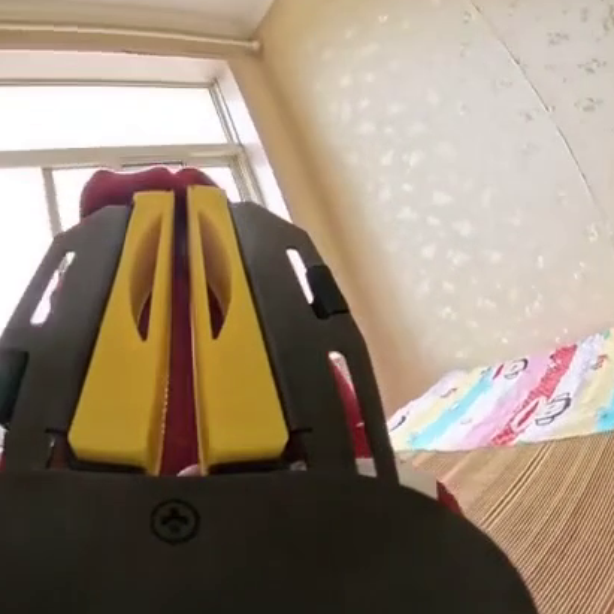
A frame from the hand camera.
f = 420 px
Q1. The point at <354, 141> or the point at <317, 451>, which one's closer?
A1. The point at <317, 451>

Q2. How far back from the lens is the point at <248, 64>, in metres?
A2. 2.89 m

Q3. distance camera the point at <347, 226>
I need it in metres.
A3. 2.78 m

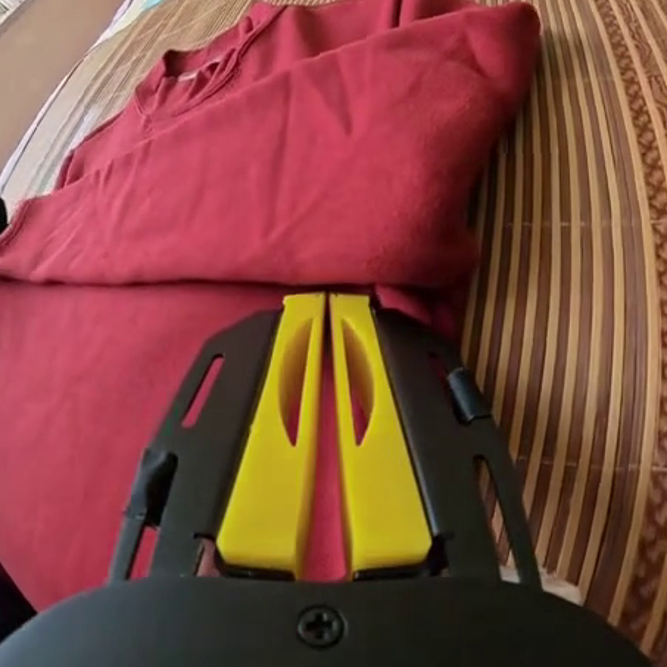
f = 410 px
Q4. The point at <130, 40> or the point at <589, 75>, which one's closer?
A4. The point at <589, 75>

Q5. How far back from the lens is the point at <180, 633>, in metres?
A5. 0.04 m

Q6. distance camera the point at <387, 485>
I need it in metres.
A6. 0.07 m

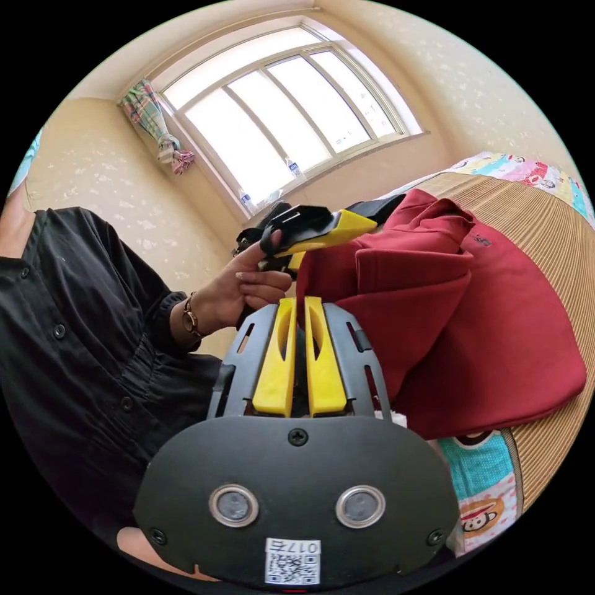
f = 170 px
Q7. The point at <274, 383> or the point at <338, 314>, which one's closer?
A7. The point at <274, 383>

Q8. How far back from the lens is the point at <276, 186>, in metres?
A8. 1.38 m

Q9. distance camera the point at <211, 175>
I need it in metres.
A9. 1.24 m

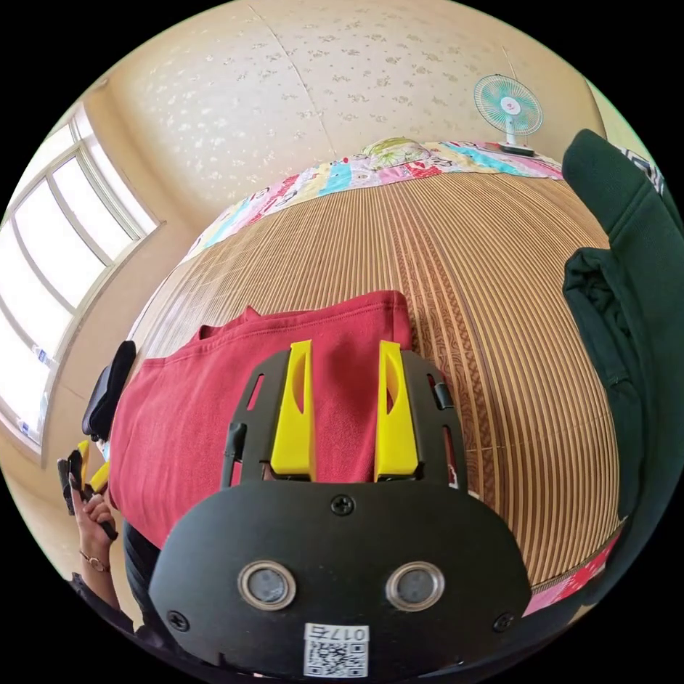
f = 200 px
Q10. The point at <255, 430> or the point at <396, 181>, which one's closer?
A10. The point at <255, 430>

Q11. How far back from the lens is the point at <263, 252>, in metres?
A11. 0.49 m

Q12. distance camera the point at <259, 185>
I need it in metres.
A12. 1.24 m

